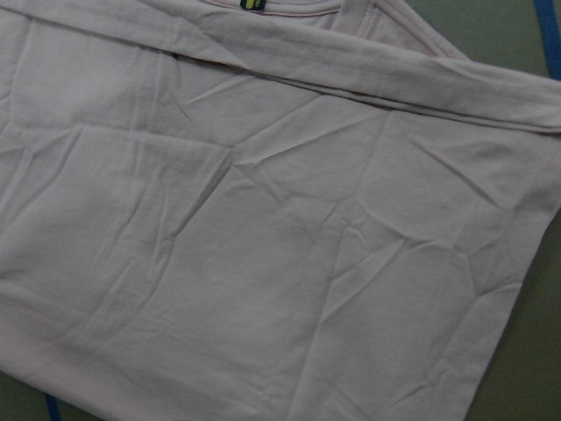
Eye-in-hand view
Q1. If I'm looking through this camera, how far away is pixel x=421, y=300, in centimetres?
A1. 25.7 cm or so.

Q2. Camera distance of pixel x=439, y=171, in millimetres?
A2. About 253 mm from the camera.

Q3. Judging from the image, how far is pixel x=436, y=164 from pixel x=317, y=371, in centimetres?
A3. I'd say 15.7 cm.

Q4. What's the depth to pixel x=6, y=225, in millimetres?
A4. About 316 mm.

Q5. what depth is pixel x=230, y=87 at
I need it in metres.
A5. Close to 0.277 m.

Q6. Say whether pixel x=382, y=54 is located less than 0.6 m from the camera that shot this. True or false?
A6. True.

